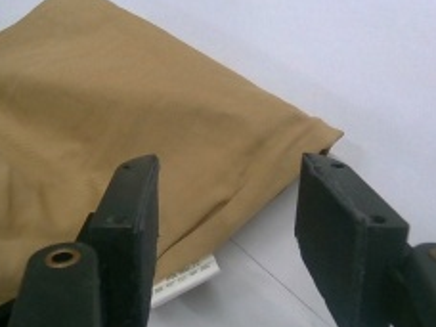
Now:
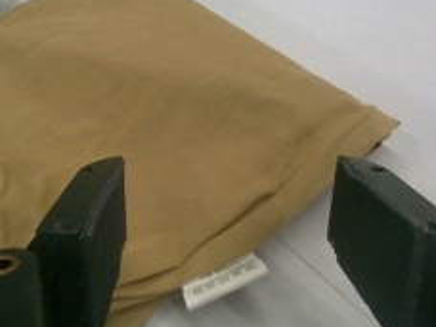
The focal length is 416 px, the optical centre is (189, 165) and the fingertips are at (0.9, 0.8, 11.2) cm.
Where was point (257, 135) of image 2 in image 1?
[214, 147]
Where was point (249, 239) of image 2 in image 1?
[208, 243]
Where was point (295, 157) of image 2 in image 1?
[248, 166]
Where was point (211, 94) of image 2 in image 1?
[173, 112]
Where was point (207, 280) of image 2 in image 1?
[170, 281]
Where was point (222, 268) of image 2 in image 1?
[185, 270]
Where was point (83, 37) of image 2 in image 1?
[53, 61]
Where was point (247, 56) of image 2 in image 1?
[203, 75]
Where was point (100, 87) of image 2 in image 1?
[76, 111]
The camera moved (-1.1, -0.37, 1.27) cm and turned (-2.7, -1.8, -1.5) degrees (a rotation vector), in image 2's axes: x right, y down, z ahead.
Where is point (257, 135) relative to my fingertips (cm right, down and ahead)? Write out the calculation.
In image 1: (214, 147)
Lens distortion: small
With the camera's turn undone = (214, 147) rotated by (2.7, 1.8, 1.5) degrees = (228, 128)
Disparity in x = 228 - 257 = -29 px
Pixels from centre = 228 - 189 = 39 px
Depth = (focal length * move right - pixels from centre * move ahead) / disparity = (416 * (-1.1) - 39 * 1.27) / (-29) = (-457.6 - 49.53) / (-29) = -507.13 / (-29) = 17.5 cm
Right of the camera = (x - centre x) * depth / focal length = (257 - 189) * 17.5 / 416 = 2.9 cm
Down from the camera = (y - centre y) * depth / focal length = (135 - 165) * 17.5 / 416 = -1.3 cm
From the fingertips = (right, down, depth) - fingertips = (2.9, -1.3, 17.5) - (0.9, 0.8, 11.2) = (2.0, -2.1, 6.3) cm
Would closing now pinch that exact spot? no
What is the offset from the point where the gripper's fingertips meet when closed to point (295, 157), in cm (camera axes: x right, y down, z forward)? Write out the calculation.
In image 1: (248, 166)
Lens distortion: small
With the camera's turn undone = (248, 166) rotated by (2.7, 1.8, 1.5) degrees = (262, 148)
Disparity in x = 262 - 295 = -33 px
Pixels from centre = 262 - 189 = 73 px
Depth = (focal length * move right - pixels from centre * move ahead) / disparity = (416 * (-1.1) - 73 * 1.27) / (-33) = (-457.6 - 92.71) / (-33) = -550.31 / (-33) = 16.7 cm
Right of the camera = (x - centre x) * depth / focal length = (295 - 189) * 16.7 / 416 = 4.3 cm
Down from the camera = (y - centre y) * depth / focal length = (157 - 165) * 16.7 / 416 = -0.3 cm
From the fingertips = (right, down, depth) - fingertips = (4.3, -0.3, 16.7) - (0.9, 0.8, 11.2) = (3.4, -1.1, 5.5) cm
Would closing now pinch that exact spot? no
